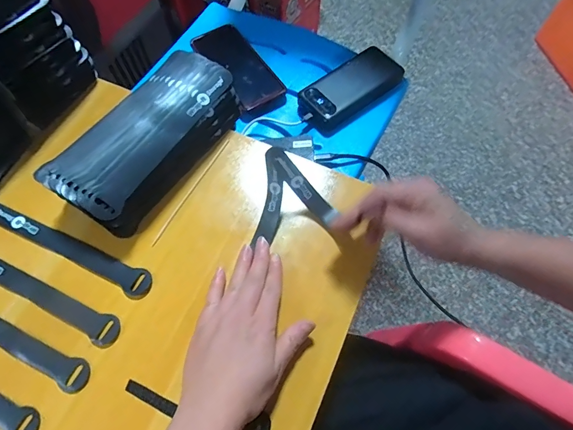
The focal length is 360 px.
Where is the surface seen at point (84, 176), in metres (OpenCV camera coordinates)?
(-0.192, -0.037, 0.346)

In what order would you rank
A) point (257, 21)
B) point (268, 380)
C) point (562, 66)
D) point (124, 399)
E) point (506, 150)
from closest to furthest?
point (268, 380)
point (124, 399)
point (257, 21)
point (506, 150)
point (562, 66)

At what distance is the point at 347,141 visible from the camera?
54.2 centimetres

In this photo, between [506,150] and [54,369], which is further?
[506,150]

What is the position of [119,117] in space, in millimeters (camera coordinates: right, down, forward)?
(-178, -103, 386)

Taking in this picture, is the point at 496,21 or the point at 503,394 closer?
the point at 503,394

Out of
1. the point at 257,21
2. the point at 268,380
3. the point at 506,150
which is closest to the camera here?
the point at 268,380

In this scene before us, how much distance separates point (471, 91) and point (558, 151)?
1.065ft

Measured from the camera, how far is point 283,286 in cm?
35.4

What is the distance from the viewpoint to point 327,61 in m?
0.613

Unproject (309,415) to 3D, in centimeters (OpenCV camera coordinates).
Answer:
(2.0, 17.1, 31.0)

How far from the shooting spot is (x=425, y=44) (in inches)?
53.19

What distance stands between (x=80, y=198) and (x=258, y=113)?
31.4 centimetres

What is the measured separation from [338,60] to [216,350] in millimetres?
512

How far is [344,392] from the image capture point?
0.368m

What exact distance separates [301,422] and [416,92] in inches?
44.50

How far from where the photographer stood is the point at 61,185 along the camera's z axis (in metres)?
0.338

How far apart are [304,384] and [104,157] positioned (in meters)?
0.287

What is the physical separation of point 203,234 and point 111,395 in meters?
0.165

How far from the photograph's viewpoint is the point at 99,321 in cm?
33.9

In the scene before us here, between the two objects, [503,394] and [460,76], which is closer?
[503,394]

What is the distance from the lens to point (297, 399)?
0.314 meters

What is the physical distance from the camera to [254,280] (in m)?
0.337
